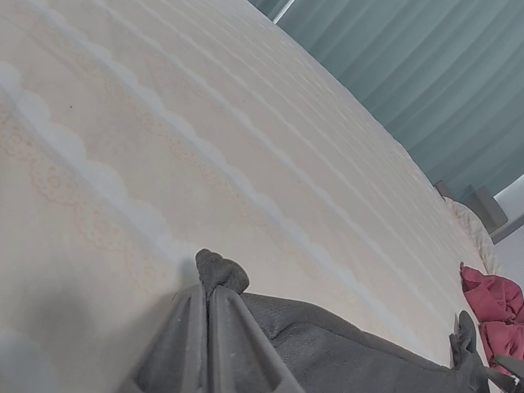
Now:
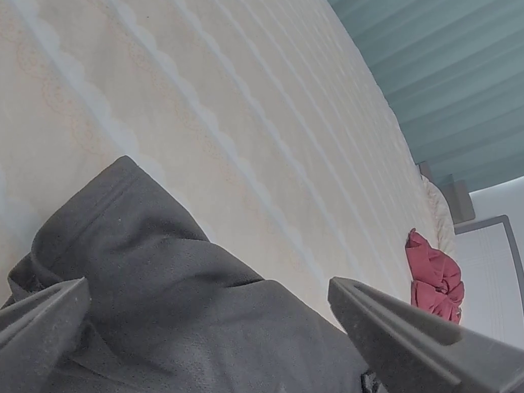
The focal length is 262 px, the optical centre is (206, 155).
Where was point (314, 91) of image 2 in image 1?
[327, 152]
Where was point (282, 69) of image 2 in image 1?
[285, 137]
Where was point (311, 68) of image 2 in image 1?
[314, 123]
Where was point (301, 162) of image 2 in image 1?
[344, 264]
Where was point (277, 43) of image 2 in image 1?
[269, 104]
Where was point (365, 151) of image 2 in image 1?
[397, 203]
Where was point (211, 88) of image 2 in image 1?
[190, 202]
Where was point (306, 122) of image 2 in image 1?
[333, 198]
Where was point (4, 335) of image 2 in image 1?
on the gripper
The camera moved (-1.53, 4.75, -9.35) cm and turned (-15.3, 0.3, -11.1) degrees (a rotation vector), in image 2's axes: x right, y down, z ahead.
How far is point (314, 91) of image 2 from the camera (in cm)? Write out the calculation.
Match in image 1: (327, 152)
Lens distortion: too large to triangulate
Depth by eye ≈ 42.5 cm
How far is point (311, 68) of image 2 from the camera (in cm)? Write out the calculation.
Match in image 1: (314, 123)
Lens distortion: too large to triangulate
Depth by eye ≈ 46.0 cm
